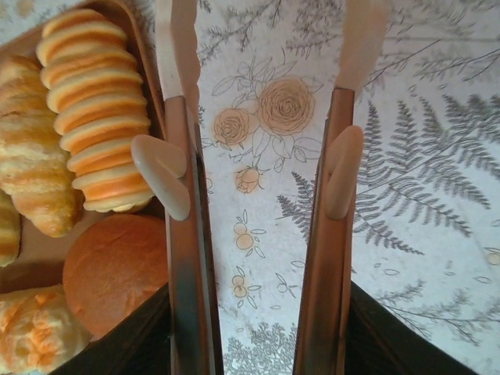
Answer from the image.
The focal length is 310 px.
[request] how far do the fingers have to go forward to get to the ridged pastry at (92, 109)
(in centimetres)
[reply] 13.1 centimetres from the fingertips.
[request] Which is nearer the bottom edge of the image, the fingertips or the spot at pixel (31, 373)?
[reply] The spot at pixel (31, 373) is nearer the bottom of the image than the fingertips.
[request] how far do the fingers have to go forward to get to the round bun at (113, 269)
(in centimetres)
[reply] 7.4 centimetres from the fingertips.
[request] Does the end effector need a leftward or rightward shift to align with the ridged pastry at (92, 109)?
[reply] Looks like left.
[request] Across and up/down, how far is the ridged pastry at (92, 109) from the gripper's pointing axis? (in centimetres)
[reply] Go 10.7 centimetres to the left and 2.9 centimetres up.
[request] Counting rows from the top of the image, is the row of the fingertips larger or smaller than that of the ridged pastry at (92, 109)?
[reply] The row number is larger for the fingertips.
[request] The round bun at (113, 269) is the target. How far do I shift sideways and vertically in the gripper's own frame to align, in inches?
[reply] The in-plane displacement from the gripper axis to the round bun at (113, 269) amounts to 3.5 inches to the left and 2.3 inches down.
